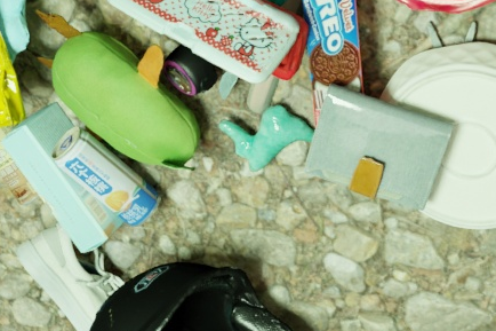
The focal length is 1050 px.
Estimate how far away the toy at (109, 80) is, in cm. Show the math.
Opposite edges: (37, 10), (191, 168)
Real size ≈ 25.2 cm
Size in pixels = √((191 - 37)² + (168 - 10)²) = 221 px
Distance from the camera = focal length × real size / size in pixels = 1050 × 25.2 / 221 = 119.7 cm
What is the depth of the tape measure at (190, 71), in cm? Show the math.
Opposite edges: (165, 58), (211, 88)
Real size ≈ 6.1 cm
Size in pixels = √((211 - 165)² + (88 - 58)²) = 55 px
Distance from the camera = focal length × real size / size in pixels = 1050 × 6.1 / 55 = 116.5 cm
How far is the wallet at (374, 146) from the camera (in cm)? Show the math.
Opposite edges: (314, 129), (441, 168)
Real size ≈ 13.5 cm
Size in pixels = √((441 - 314)² + (168 - 129)²) = 133 px
Distance from the camera = focal length × real size / size in pixels = 1050 × 13.5 / 133 = 106.6 cm
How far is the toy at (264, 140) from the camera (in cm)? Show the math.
Opposite edges: (236, 154), (299, 116)
Real size ≈ 8.2 cm
Size in pixels = √((299 - 236)² + (154 - 116)²) = 74 px
Distance from the camera = focal length × real size / size in pixels = 1050 × 8.2 / 74 = 116.4 cm
